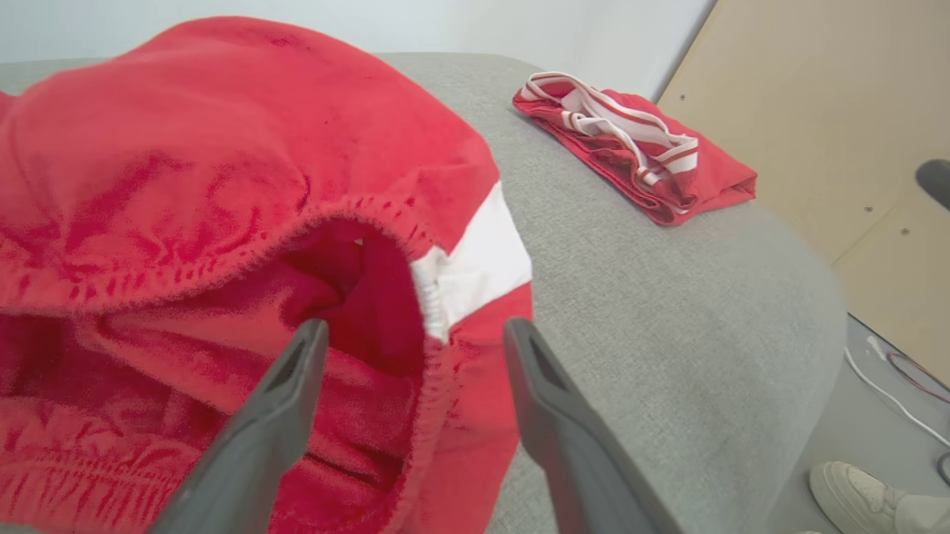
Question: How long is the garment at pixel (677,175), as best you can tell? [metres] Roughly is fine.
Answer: About 0.19 metres.

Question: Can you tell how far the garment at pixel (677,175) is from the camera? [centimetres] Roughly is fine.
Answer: I'd estimate 30 centimetres.

